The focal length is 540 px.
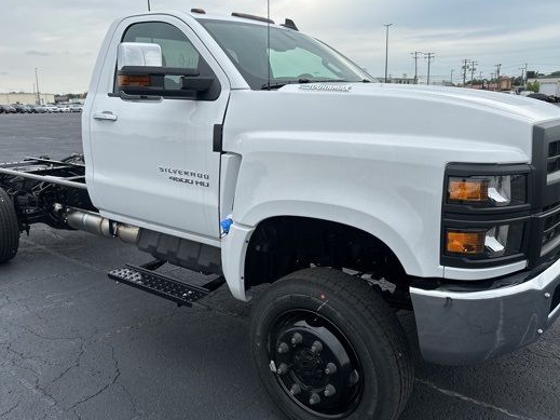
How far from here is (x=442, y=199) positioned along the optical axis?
7.27 ft

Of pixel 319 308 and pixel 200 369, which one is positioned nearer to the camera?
pixel 319 308

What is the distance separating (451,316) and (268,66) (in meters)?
1.85

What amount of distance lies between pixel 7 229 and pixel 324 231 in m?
3.72

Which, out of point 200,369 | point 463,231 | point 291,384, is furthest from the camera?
point 200,369

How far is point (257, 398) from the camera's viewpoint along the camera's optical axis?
125 inches

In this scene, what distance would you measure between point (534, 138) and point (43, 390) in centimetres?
299

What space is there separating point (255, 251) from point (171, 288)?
2.39 feet

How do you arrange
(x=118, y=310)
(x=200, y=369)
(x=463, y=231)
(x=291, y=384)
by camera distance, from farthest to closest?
(x=118, y=310)
(x=200, y=369)
(x=291, y=384)
(x=463, y=231)

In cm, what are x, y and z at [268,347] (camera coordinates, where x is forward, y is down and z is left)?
(287, 72, 6)

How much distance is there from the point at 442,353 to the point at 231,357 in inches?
66.3

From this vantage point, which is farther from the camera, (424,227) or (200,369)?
(200,369)

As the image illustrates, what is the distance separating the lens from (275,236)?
3120 mm

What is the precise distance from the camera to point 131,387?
3.28 meters

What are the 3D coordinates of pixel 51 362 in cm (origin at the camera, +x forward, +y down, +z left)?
(357, 101, 152)

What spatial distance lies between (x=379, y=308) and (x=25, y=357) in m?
2.51

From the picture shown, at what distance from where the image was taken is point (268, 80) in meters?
3.17

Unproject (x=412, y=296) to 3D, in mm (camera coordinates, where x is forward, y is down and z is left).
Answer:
(2356, 371, -570)

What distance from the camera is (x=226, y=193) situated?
307 cm

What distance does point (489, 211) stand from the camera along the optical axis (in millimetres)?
2180

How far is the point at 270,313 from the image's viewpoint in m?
2.79

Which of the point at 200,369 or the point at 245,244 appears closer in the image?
the point at 245,244

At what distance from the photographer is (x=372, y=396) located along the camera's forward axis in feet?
8.22
